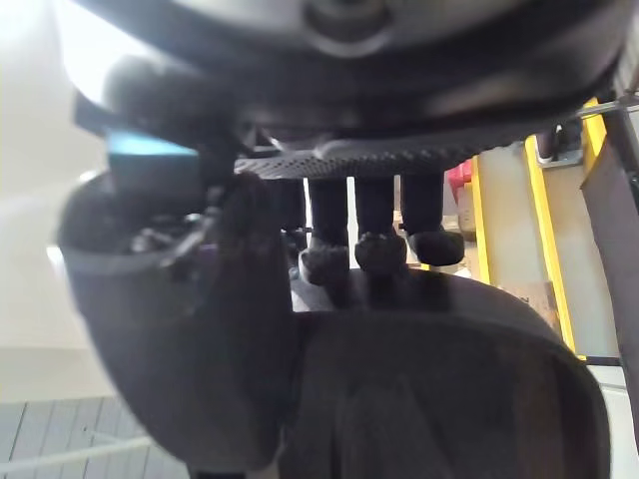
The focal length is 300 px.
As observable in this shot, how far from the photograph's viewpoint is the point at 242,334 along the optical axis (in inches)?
2.42

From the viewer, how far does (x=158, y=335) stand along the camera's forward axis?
0.177 feet

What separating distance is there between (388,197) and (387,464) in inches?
3.48

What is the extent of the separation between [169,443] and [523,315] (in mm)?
102

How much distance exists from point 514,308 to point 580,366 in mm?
21

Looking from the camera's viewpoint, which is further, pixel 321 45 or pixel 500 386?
pixel 500 386

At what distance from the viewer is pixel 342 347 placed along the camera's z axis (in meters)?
0.08

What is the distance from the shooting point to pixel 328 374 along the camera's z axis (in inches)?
2.99

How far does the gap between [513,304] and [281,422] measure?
79 millimetres

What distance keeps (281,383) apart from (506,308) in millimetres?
71

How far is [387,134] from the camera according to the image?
0.187 feet

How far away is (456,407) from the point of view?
75 millimetres

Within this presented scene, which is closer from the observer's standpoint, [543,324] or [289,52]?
[289,52]

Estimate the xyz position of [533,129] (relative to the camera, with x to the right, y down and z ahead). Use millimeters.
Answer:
(42, -24, 60)

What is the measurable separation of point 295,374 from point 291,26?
0.07 meters

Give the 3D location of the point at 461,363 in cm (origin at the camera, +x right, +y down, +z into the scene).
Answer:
(3.5, 3.0, 7.8)

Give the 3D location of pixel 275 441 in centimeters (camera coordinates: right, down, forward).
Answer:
(-1.2, 4.7, 7.3)

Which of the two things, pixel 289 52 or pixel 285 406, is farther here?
pixel 285 406

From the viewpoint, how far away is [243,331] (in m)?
0.06

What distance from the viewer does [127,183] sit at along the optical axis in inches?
2.08

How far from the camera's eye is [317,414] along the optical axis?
2.91 inches
